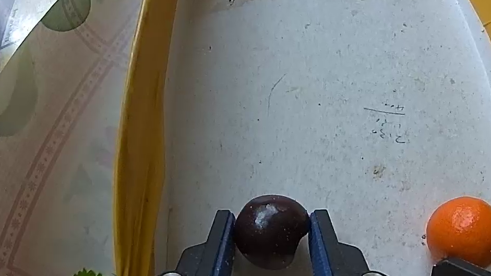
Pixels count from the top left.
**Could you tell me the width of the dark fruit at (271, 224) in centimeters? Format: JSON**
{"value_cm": 2.4}

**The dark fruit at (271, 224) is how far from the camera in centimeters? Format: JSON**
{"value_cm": 10.8}

